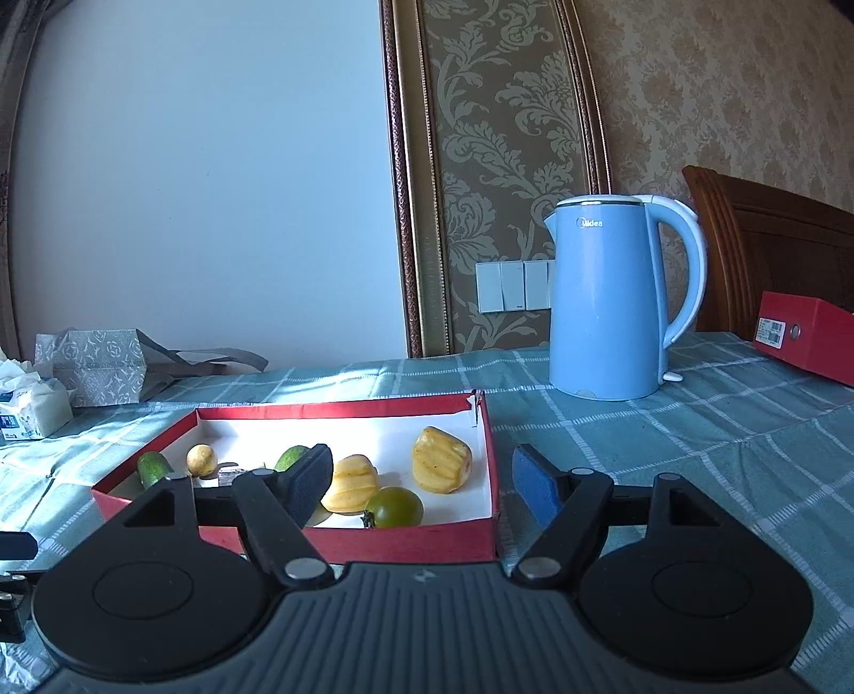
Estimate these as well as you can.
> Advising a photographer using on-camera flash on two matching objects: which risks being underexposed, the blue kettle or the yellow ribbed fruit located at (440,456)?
The blue kettle.
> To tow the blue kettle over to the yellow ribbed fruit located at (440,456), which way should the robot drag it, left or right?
Left.
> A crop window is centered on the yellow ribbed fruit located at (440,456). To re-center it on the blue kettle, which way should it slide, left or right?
Right.
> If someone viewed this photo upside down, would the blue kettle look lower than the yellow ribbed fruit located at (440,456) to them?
Yes.
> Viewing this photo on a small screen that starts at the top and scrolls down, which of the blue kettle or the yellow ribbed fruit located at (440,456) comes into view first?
The blue kettle.
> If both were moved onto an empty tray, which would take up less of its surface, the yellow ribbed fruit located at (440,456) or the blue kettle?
The yellow ribbed fruit.
